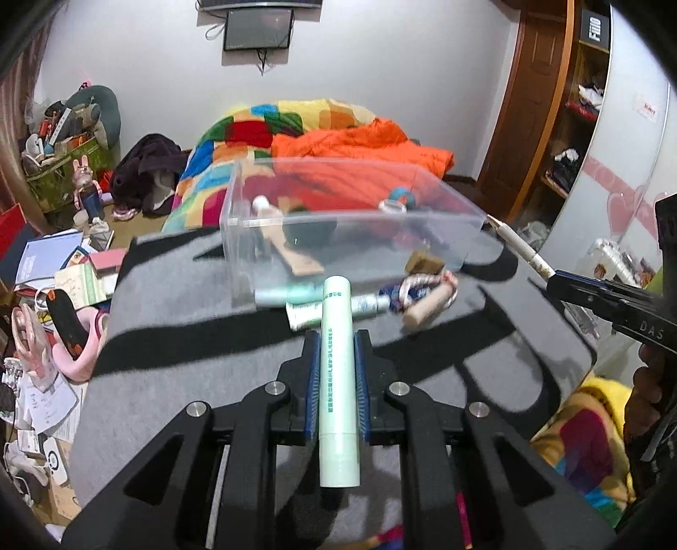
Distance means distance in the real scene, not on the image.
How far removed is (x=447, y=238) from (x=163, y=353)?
0.27m

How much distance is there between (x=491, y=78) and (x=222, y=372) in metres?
2.69

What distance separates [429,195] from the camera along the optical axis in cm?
33.4

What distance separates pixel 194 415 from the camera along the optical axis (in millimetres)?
60

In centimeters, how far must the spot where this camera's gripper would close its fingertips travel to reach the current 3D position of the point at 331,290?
2.7

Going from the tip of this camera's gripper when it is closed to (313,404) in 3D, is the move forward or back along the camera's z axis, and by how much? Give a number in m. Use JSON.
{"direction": "back", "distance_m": 0.053}

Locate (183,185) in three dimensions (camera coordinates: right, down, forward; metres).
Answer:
(-0.465, -0.262, 0.648)

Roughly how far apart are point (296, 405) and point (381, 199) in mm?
340

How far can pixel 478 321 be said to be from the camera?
222 millimetres

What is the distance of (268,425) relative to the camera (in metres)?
0.06

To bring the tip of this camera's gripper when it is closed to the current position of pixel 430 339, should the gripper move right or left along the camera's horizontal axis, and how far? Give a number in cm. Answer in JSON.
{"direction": "right", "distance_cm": 7.6}

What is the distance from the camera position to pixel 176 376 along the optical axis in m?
0.14

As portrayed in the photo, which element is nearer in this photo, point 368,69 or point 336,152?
point 336,152

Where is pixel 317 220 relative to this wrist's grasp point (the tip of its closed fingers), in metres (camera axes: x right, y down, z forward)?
(-0.016, -0.074, 0.060)

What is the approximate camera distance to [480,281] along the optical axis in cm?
27.6

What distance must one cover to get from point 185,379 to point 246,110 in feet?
3.09

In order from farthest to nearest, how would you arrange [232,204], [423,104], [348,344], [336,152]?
1. [423,104]
2. [336,152]
3. [232,204]
4. [348,344]

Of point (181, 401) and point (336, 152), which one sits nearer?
point (181, 401)

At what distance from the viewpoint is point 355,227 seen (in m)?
0.20

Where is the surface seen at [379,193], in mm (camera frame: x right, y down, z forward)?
(58, -116, 361)

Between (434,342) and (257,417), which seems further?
(434,342)

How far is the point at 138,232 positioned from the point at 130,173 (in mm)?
223

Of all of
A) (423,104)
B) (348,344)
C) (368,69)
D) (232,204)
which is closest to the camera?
(348,344)

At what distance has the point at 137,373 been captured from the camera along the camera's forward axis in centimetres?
13.5

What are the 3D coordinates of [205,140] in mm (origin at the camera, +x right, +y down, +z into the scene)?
(-435, -432, 687)

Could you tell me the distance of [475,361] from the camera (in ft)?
0.61

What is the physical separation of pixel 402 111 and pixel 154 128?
5.872 feet
